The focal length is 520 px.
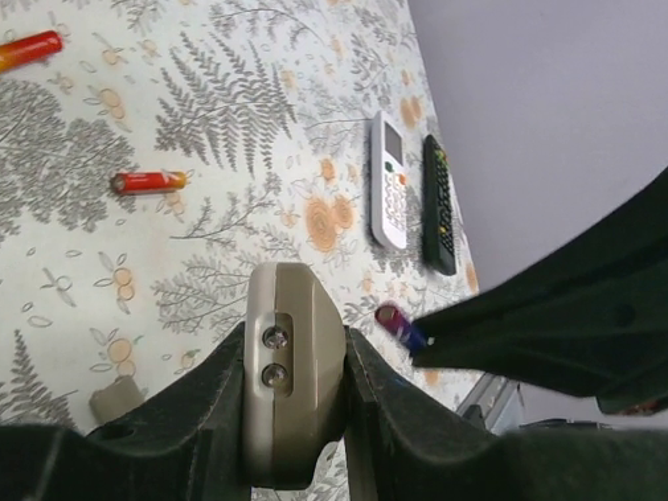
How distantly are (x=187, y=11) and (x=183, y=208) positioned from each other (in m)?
0.137

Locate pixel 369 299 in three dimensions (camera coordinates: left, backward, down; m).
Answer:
(-0.031, -0.464, 0.044)

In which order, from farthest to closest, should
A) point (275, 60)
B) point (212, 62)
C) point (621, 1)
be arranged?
point (621, 1), point (275, 60), point (212, 62)

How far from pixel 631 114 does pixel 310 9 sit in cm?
44.0

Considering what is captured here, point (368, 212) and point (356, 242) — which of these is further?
point (368, 212)

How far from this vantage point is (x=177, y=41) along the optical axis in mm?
323

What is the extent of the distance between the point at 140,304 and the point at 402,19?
587 mm

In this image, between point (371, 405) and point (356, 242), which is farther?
point (356, 242)

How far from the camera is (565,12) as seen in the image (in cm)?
69.1

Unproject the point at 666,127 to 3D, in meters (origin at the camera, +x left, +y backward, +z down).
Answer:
(-0.405, -0.657, -0.150)

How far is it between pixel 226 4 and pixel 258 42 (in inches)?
1.41

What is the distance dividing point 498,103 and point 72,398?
68.4cm

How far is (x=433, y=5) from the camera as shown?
768 millimetres

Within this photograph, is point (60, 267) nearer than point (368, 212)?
Yes

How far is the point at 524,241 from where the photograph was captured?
2.471ft

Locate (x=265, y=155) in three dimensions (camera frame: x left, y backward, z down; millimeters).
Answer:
(50, -377, -69)

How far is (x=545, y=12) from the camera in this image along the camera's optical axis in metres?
0.702

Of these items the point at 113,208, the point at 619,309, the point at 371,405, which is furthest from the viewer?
the point at 113,208

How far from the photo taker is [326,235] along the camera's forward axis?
1.389 ft

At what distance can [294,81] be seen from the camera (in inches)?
17.02

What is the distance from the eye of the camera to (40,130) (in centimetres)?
23.2

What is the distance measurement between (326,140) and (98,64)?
221 mm

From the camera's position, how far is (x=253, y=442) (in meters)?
0.097
